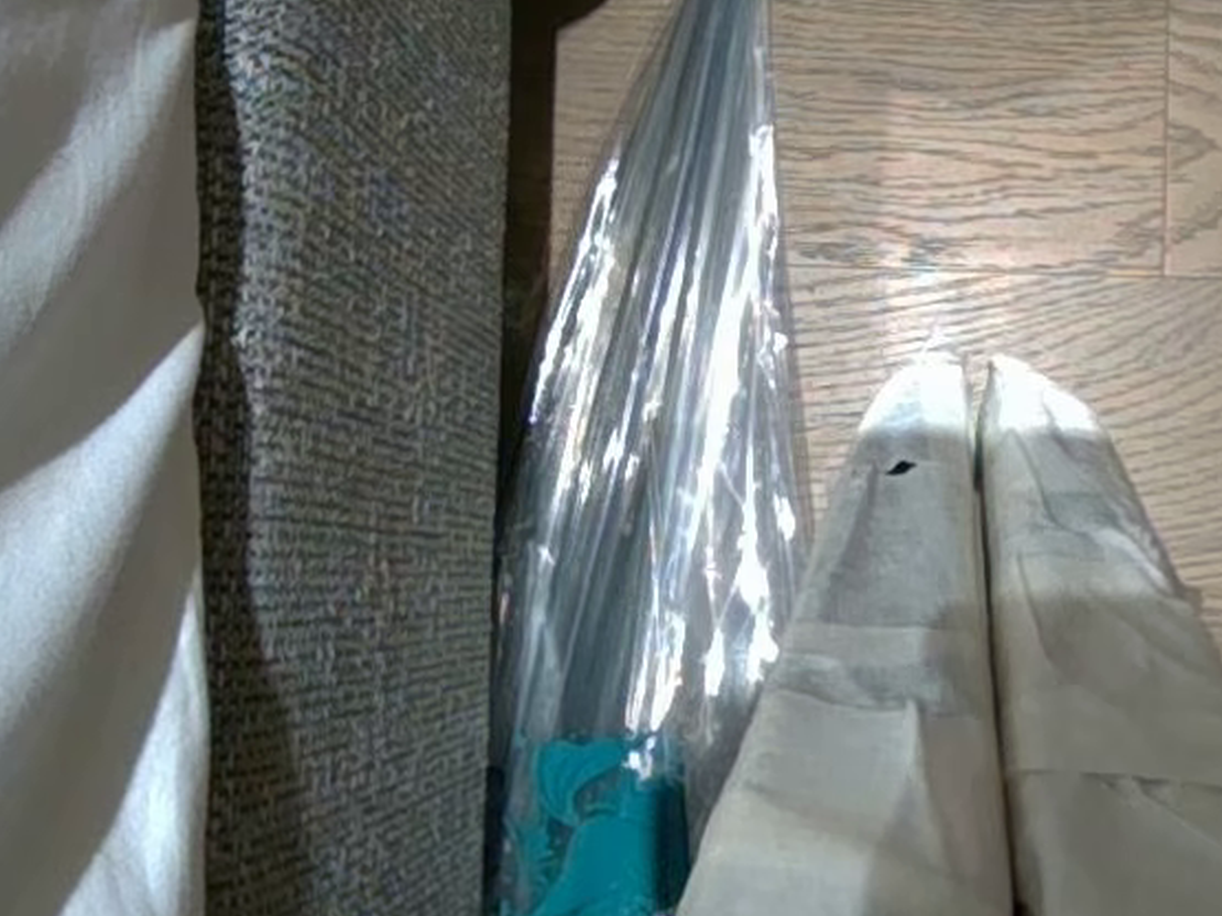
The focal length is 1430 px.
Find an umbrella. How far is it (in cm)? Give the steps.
Position in the image: (650, 525)
Edges: (525, 444), (797, 466)
Apparent size = sqrt((797 - 525)**2 + (466 - 444)**2) = 273 px
Real size ~ 11.2 cm
Distance = focal length * real size / apparent size = 1430 * 11.2 / 273 = 58.7 cm
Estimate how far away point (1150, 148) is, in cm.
62.0
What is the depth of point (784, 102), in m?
0.63
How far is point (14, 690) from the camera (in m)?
0.22
